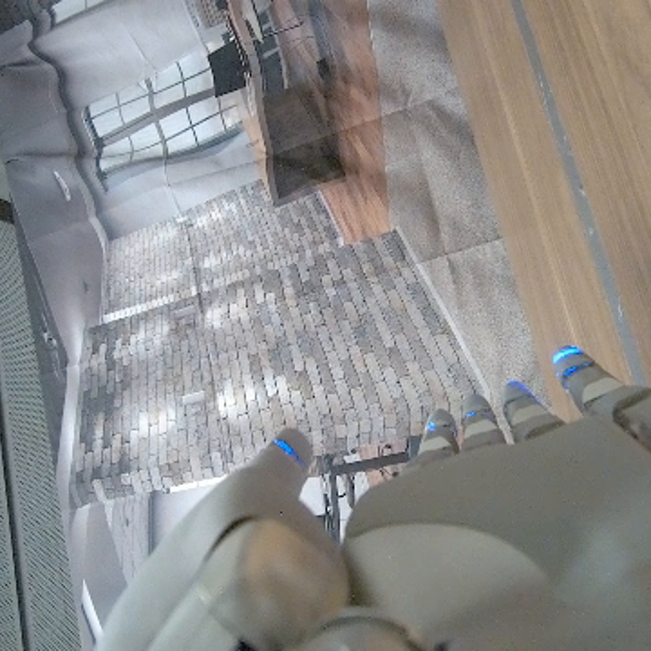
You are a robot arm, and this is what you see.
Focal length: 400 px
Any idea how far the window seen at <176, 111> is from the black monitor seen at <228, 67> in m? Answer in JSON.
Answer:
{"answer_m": 0.112}
